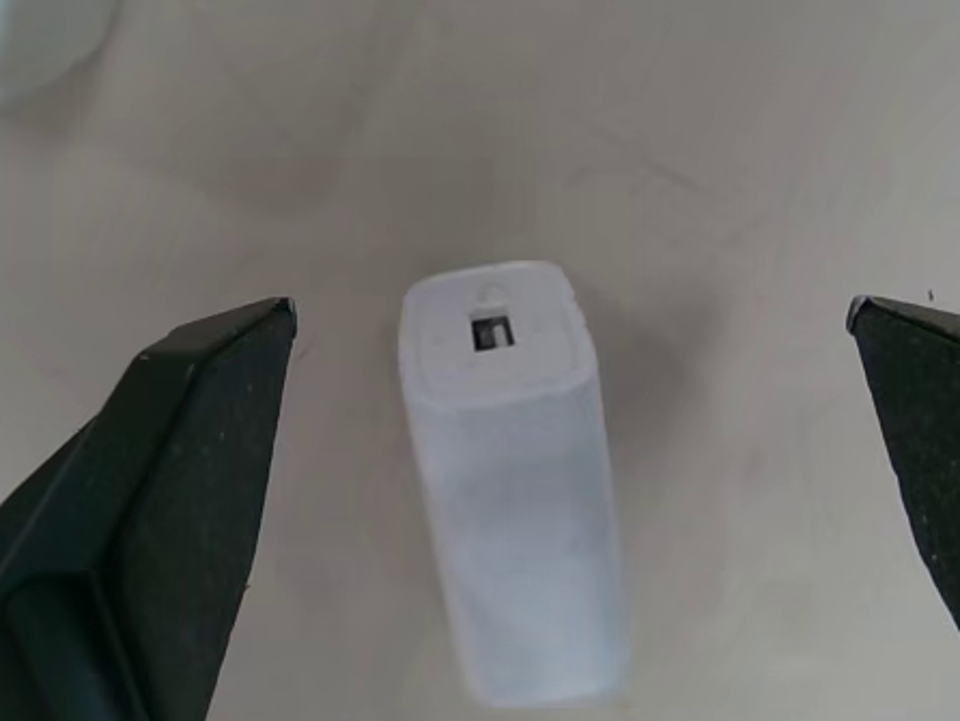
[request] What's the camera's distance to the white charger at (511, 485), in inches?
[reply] 4.0 inches
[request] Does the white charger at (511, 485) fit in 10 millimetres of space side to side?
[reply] no
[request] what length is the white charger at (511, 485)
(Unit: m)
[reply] 0.059 metres
